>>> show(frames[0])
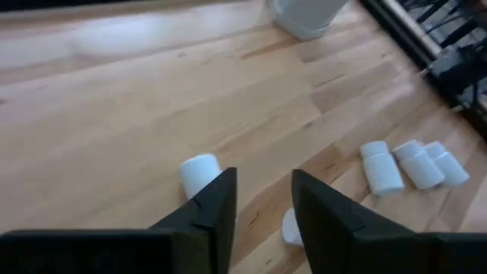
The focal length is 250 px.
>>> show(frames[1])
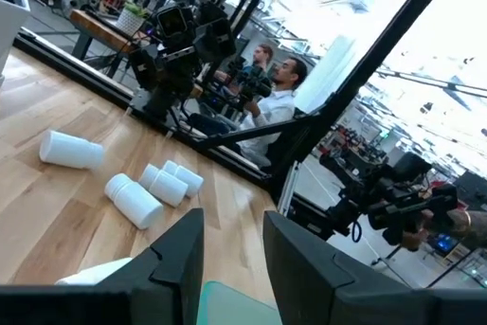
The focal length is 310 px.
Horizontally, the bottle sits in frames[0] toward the right.
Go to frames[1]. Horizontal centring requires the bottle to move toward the right.
